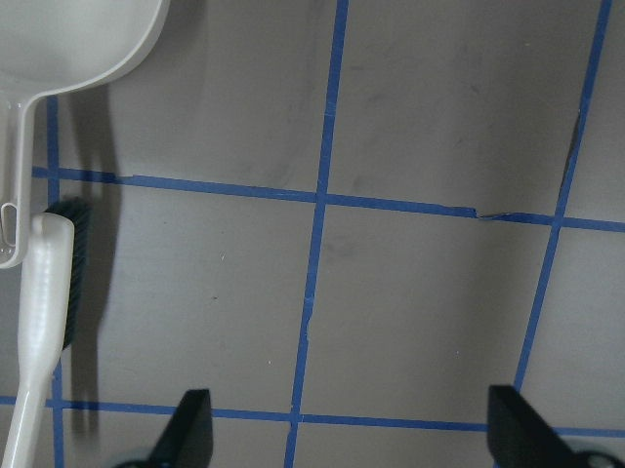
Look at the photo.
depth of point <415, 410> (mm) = 488
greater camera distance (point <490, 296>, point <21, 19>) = point <490, 296>
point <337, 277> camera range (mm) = 448
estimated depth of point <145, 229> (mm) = 426
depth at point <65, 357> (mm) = 450
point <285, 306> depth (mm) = 452
